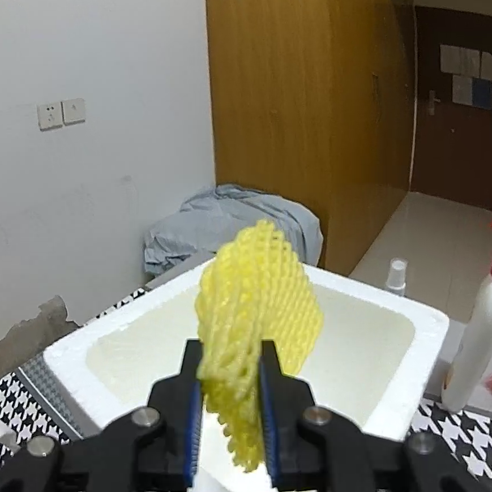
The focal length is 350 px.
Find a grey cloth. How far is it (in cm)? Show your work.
Pixel: (211, 216)
Opposite edges: (147, 232), (319, 221)
Span in pixels = √((319 - 147)² + (232 - 221)²) = 172 px
Physical span ≈ 69.5 cm
Depth = focal length × physical span / span in pixels = 350 × 69.5 / 172 = 141.4 cm
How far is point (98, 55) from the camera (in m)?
0.987
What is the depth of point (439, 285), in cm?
180.7
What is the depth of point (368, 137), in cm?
172.0
